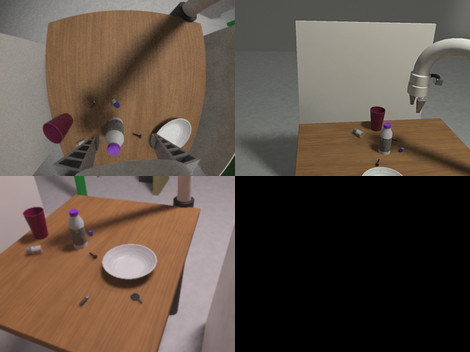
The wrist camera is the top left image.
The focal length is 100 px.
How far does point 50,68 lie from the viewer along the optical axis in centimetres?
31.4

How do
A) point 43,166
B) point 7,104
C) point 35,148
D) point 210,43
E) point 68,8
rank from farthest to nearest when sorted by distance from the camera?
point 43,166 → point 68,8 → point 35,148 → point 210,43 → point 7,104

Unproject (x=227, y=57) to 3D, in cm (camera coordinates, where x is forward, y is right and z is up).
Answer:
(25.5, 49.7, 13.8)

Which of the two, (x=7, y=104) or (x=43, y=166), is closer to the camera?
(x=7, y=104)

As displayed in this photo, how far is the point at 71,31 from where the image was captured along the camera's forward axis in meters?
0.292

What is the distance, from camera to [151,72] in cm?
30.9

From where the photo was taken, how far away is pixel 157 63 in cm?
30.4

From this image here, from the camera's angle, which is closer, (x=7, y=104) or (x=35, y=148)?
(x=7, y=104)

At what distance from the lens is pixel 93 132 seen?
347mm

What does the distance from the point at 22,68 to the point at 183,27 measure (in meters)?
0.781

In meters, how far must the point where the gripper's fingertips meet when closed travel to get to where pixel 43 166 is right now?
2.696

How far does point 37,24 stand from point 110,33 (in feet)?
4.927

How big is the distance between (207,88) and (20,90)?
102.2 cm

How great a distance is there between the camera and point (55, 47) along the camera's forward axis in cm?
30.2

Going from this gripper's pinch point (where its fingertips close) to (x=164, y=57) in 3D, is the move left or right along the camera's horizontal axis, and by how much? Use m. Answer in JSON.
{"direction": "right", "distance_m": 0.143}

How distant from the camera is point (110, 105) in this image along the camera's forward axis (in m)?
0.329

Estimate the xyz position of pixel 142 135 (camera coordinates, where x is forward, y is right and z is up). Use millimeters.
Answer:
(344, 93, -174)

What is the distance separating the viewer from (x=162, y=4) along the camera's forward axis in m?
0.899

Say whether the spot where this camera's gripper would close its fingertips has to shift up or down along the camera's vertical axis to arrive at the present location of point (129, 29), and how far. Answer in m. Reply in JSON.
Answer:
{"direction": "up", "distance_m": 0.246}

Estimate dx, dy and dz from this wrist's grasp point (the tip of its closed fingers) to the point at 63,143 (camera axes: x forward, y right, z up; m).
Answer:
(0.254, -0.247, -0.185)

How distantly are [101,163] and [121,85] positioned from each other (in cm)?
36.2

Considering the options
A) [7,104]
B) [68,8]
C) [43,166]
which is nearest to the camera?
[7,104]

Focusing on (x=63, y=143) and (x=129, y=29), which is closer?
(x=129, y=29)

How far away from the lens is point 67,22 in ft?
0.940

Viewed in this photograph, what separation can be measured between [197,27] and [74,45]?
47.4 centimetres

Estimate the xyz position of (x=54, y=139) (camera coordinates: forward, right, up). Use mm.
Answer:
(257, -200, -163)

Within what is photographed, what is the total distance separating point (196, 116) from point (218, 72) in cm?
26.1
